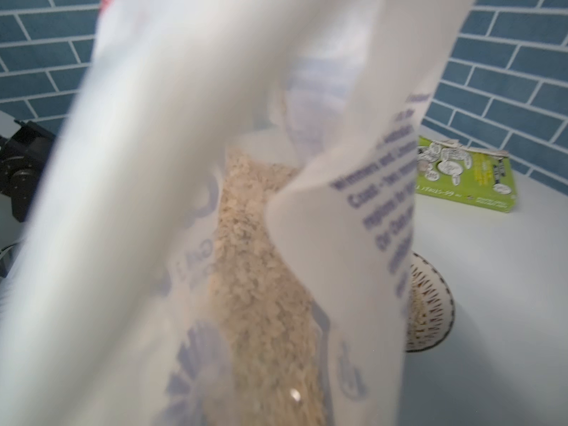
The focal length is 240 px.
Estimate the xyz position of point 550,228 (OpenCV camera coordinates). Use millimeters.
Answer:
(381, 21, 372)

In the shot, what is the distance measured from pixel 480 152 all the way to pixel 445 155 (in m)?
0.061

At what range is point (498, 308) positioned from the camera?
0.279 metres

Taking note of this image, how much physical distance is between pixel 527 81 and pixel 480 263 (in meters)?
0.376

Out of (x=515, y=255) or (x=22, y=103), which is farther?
(x=22, y=103)

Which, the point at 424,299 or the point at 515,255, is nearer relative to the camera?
the point at 424,299

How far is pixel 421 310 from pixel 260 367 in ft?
0.770

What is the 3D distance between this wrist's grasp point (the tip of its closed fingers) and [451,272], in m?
0.307

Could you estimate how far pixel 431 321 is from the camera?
0.776 feet

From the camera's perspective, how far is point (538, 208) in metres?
0.406

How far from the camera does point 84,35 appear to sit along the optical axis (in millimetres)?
475

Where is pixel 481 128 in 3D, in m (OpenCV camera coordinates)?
(0.426, -0.170, 0.558)

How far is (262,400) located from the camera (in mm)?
68

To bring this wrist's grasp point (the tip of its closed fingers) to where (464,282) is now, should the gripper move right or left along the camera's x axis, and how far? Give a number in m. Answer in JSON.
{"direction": "right", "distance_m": 0.222}

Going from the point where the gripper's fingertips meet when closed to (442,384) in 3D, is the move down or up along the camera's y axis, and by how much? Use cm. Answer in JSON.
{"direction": "down", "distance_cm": 9.1}

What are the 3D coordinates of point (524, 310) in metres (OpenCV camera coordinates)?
(0.262, 0.100, 0.279)

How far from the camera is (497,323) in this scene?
0.876 ft

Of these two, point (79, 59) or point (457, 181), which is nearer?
point (457, 181)

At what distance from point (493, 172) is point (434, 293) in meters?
0.285

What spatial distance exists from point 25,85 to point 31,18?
0.121 meters

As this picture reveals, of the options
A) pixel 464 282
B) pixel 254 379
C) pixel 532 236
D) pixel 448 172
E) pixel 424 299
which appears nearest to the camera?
pixel 254 379

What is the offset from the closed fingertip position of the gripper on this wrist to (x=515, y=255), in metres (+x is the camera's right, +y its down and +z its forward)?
(0.307, -0.002, 0.241)

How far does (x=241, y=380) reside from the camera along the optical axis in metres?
0.094

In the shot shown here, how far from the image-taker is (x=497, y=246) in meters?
0.345

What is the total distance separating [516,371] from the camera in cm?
23.3

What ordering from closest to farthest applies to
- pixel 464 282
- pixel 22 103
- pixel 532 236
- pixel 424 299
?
pixel 424 299 < pixel 464 282 < pixel 532 236 < pixel 22 103

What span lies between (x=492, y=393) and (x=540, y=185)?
39.5 centimetres
